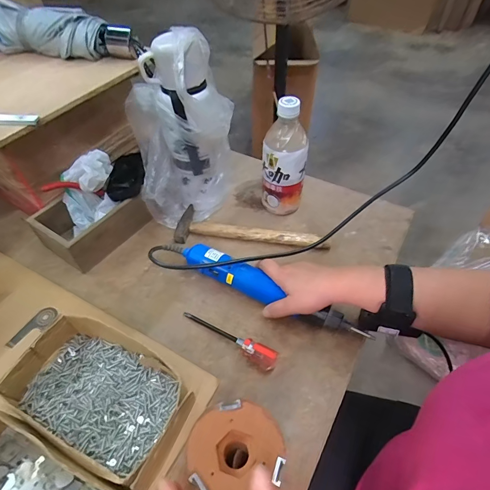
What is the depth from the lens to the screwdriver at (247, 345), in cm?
41.8
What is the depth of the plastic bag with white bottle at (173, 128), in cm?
50.1
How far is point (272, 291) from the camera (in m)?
0.424
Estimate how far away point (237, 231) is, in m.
0.531
